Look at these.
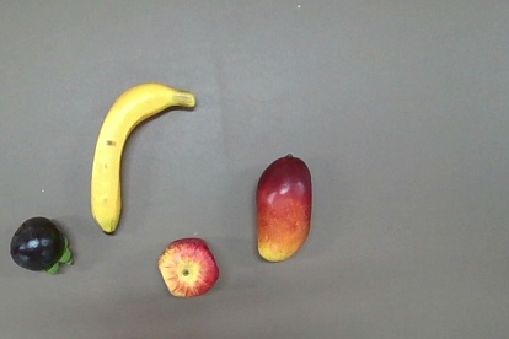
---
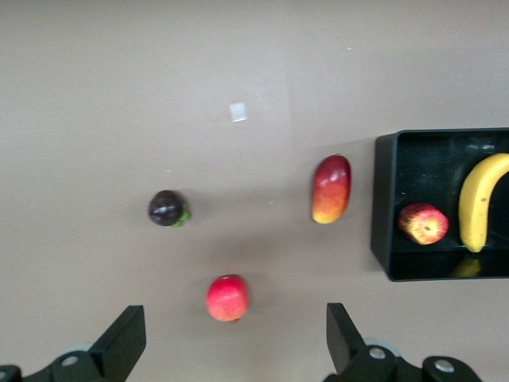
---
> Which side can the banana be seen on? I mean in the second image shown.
Right.
